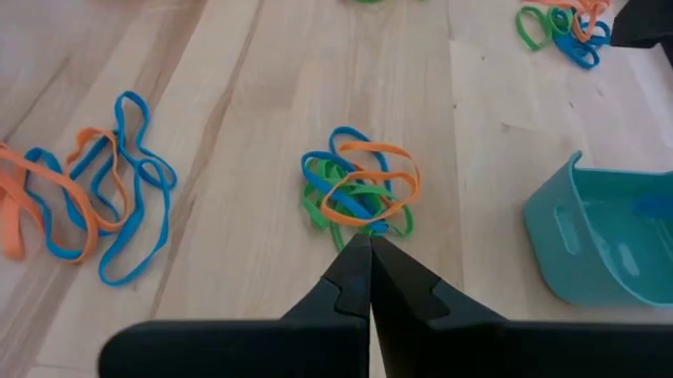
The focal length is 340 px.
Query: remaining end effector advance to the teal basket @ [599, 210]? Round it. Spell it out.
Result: six inches
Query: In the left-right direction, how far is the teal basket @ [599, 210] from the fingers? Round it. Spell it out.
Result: right by eight inches
